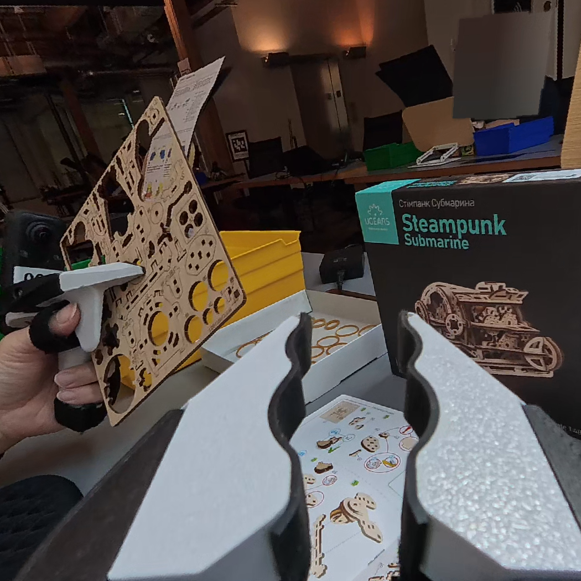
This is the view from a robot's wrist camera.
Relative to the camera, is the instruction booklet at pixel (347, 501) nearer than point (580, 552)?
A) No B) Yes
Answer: A
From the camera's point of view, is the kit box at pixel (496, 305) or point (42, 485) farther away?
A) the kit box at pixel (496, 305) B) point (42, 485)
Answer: B
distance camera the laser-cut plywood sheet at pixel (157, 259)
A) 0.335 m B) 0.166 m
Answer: A
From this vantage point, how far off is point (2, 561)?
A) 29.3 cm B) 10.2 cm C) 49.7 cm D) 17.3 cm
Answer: A
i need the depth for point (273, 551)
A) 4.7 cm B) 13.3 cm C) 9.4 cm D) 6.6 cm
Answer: D
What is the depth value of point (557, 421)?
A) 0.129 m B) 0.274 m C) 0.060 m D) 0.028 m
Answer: B
